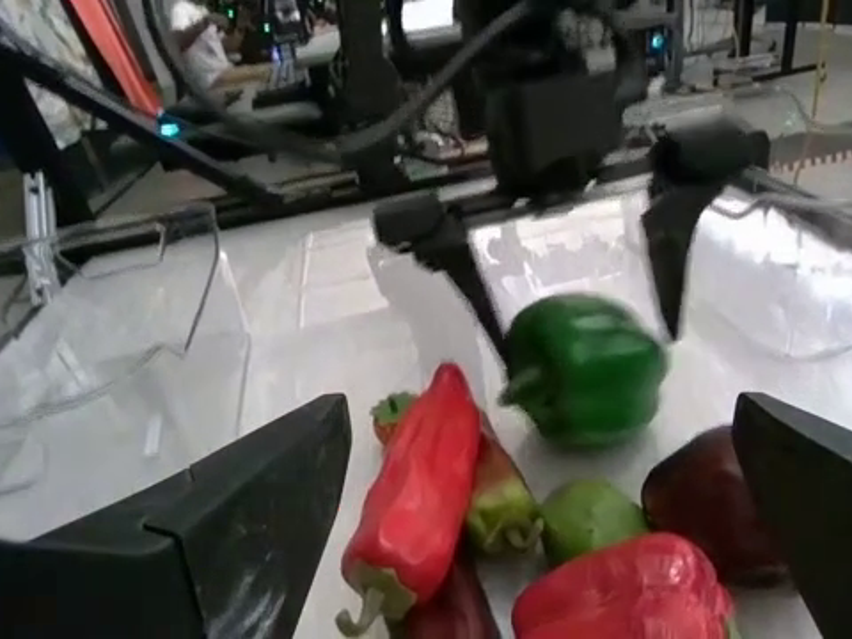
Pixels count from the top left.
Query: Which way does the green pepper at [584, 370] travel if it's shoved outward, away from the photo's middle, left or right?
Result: Right
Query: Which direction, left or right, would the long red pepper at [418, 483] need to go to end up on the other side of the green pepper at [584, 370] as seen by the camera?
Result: Right
